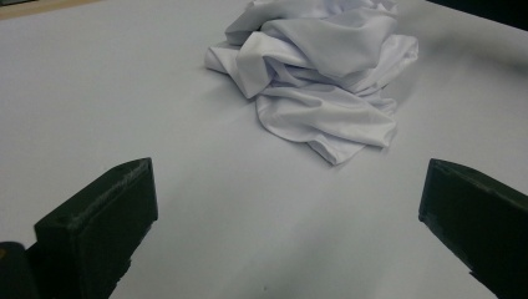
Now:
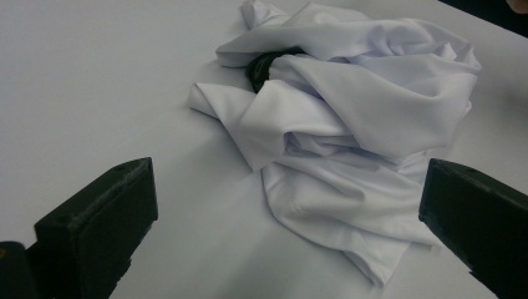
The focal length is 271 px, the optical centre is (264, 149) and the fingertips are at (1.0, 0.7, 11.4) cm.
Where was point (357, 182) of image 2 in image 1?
[318, 97]
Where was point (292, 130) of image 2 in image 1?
[267, 54]
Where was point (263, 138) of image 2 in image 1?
[250, 65]
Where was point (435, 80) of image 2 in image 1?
[363, 21]
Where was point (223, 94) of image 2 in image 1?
[229, 53]
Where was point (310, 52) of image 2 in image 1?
[285, 17]
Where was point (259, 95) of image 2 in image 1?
[248, 40]
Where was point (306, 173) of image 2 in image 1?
[284, 97]
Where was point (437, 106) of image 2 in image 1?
[363, 34]
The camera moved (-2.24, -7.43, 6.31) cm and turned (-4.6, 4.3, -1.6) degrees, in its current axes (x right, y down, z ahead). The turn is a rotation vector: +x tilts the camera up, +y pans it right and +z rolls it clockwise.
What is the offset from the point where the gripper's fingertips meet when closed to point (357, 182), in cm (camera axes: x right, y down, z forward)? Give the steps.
Same point in image 1: (318, 97)
Lens distortion: small
Corrected for the turn = (318, 97) rotated by (4.6, -4.3, 1.6) degrees = (300, 76)
Disparity in y = 76 − 182 = -106 px
Pixels from centre = 76 − 149 = -73 px
Depth = (focal length × move down − pixels from centre × move ahead) ÷ disparity = (271 × (-7.43) − (-73) × 6.31) ÷ (-106) = (-2013.53 − (-460.63)) ÷ (-106) = -1552.9 ÷ (-106) = 14.7 cm
Right of the camera = (x − centre x) × depth ÷ focal length = (357 − 264) × 14.7 ÷ 271 = 5.0 cm
Down from the camera = (y − centre y) × depth ÷ focal length = (182 − 149) × 14.7 ÷ 271 = 1.8 cm
Offset = (right, down, depth) − fingertips = (5.0, 1.8, 14.7) − (1.0, 0.7, 11.4) = (4.0, 1.1, 3.3) cm
Between the fingers? no
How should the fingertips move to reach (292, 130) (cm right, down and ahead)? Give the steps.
Same point in image 1: (267, 54)
Lens distortion: small
Corrected for the turn = (267, 54) rotated by (4.6, -4.3, 1.6) degrees = (249, 28)
Disparity in y = 28 − 130 = -102 px
Pixels from centre = 28 − 149 = -121 px
Depth = (focal length × move down − pixels from centre × move ahead) ÷ disparity = (271 × (-7.43) − (-121) × 6.31) ÷ (-102) = (-2013.53 − (-763.51)) ÷ (-102) = -1250.02 ÷ (-102) = 12.3 cm
Right of the camera = (x − centre x) × depth ÷ focal length = (292 − 264) × 12.3 ÷ 271 = 1.3 cm
Down from the camera = (y − centre y) × depth ÷ focal length = (130 − 149) × 12.3 ÷ 271 = -0.9 cm
Offset = (right, down, depth) − fingertips = (1.3, -0.9, 12.3) − (1.0, 0.7, 11.4) = (0.3, -1.6, 0.9) cm
Between the fingers? maybe
